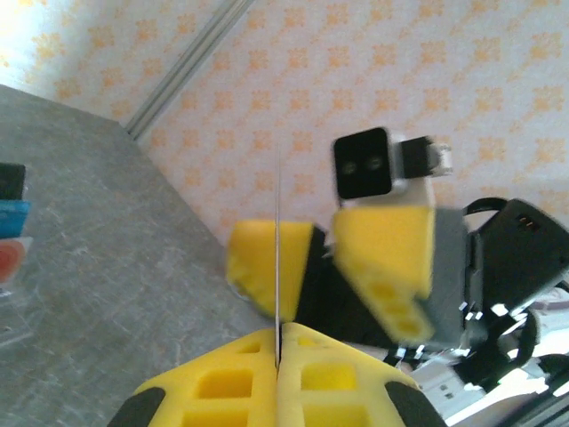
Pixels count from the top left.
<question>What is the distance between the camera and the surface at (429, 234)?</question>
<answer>12.2 centimeters</answer>
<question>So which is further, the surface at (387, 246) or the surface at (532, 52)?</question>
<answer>the surface at (532, 52)</answer>
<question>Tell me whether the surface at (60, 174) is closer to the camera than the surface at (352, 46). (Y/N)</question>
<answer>Y</answer>
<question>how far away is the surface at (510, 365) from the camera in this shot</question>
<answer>24.9 centimeters</answer>
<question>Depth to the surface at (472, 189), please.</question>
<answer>67.0 centimeters</answer>
